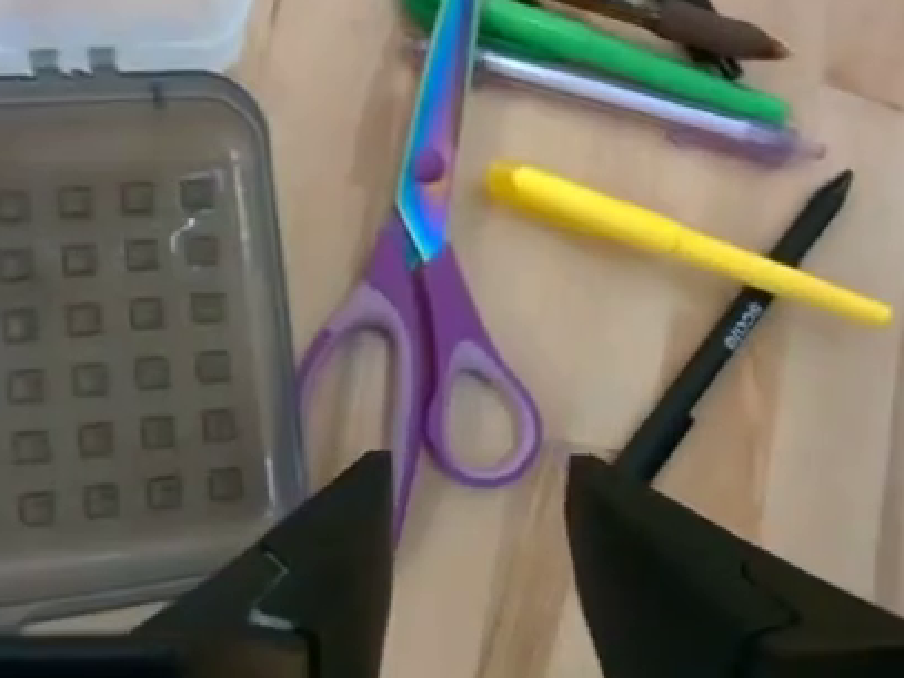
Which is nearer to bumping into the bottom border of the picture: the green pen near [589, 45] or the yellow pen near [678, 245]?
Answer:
The yellow pen.
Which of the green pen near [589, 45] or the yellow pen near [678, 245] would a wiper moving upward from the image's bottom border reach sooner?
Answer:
The yellow pen.
